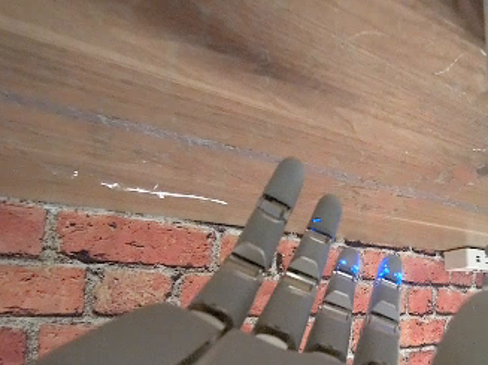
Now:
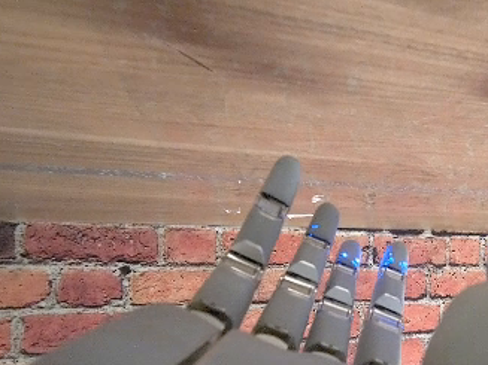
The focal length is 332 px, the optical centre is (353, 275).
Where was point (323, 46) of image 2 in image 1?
out of view
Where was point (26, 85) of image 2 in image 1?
out of view
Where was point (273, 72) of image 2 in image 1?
out of view
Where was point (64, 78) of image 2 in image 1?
out of view
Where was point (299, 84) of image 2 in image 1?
out of view
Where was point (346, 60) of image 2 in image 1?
out of view
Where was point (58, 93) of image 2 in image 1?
out of view
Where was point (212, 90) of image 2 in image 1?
out of view
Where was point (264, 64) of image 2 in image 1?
out of view
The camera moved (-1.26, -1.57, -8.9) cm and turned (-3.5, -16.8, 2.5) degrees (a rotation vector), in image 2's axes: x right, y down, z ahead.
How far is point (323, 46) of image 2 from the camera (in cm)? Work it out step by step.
Same point in image 1: out of view, so can't triangulate
Depth by eye ≈ 18.0 cm
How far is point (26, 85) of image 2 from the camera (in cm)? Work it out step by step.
Same point in image 1: out of view, so can't triangulate
Depth by eye ≈ 20.1 cm
